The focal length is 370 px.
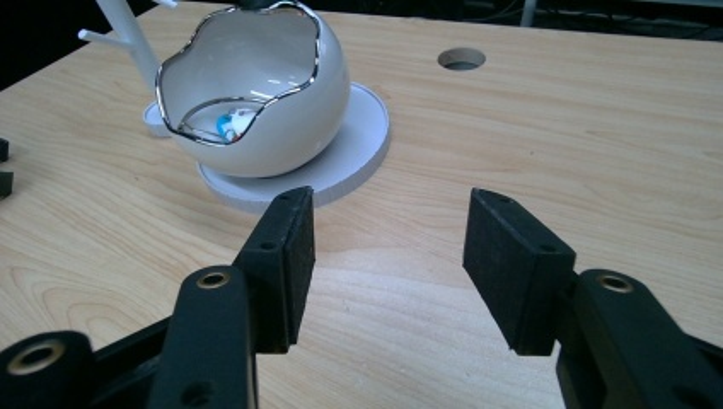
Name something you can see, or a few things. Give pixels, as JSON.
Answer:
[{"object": "bowl", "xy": [256, 103]}]

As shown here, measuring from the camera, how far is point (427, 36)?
17.08 inches

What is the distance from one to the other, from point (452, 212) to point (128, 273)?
232 millimetres

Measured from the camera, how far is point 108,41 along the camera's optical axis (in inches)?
11.46

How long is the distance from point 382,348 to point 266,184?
5.82 inches

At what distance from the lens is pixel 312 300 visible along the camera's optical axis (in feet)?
0.75

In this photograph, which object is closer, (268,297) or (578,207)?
(268,297)

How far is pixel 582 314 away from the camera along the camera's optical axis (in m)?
0.07

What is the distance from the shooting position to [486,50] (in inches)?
15.69

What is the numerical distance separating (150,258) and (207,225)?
4.4 centimetres

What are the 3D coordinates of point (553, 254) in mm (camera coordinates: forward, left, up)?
(72, -37, -10)

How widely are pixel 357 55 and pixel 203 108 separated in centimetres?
19.9

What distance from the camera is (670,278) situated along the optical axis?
20.9 centimetres

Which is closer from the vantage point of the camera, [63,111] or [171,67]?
[171,67]

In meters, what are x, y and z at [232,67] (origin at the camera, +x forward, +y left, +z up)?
(0.303, 0.105, 0.112)

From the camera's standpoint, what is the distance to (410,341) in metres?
0.20

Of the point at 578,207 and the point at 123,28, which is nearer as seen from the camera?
the point at 578,207

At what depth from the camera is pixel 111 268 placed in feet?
0.87
